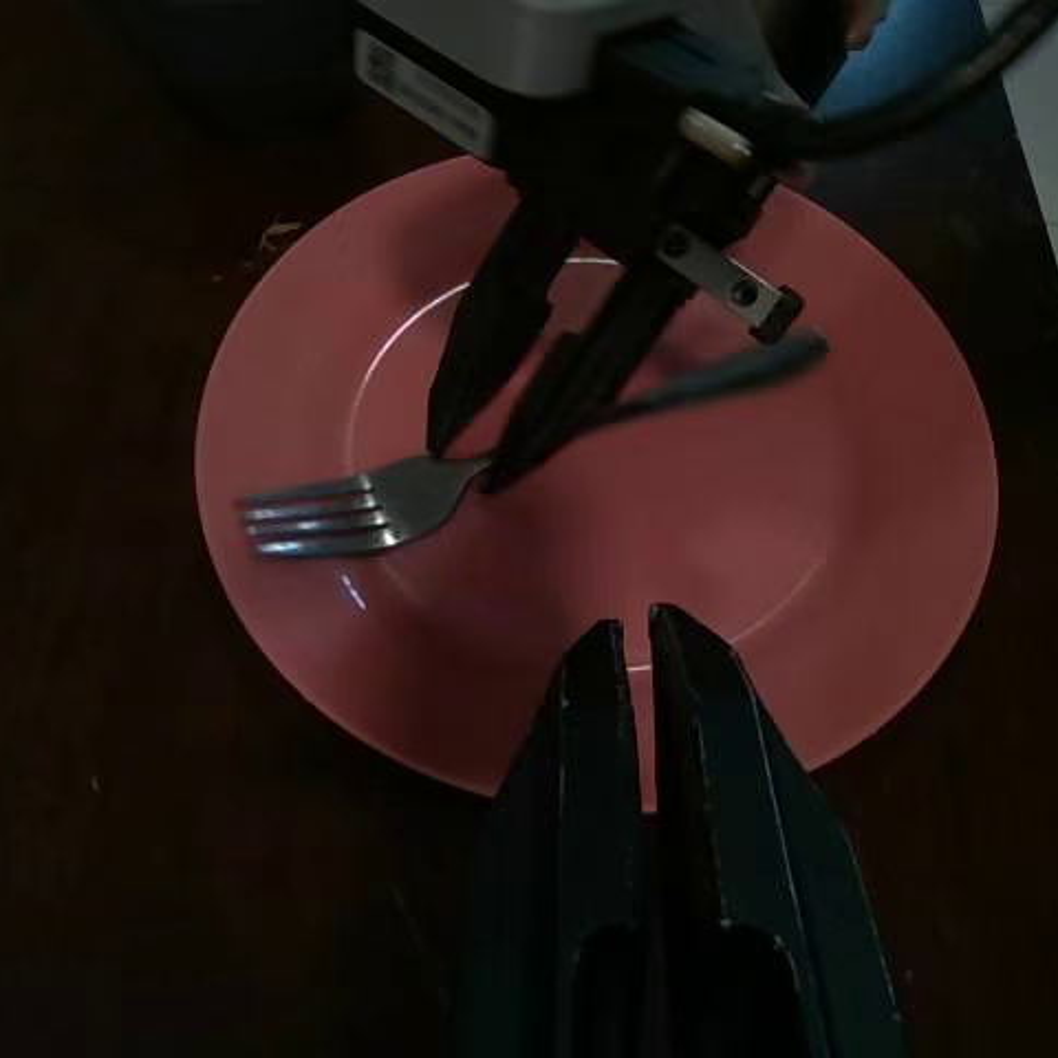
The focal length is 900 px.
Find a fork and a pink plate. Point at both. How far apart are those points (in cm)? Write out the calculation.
Fork: at (371, 512), depth ≈ 23.4 cm
Pink plate: at (816, 512), depth ≈ 24.7 cm
Offset in the image plane ≈ 12.0 cm
Depth offset = 24.7 - 23.4 = 1.3 cm
Straight-line distance = √(offset in the image plane² + depth offset²) = √(12.0² + 1.3²) = 12.1 cm
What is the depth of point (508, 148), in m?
0.166
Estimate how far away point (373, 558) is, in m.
0.233
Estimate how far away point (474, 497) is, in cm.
24.4
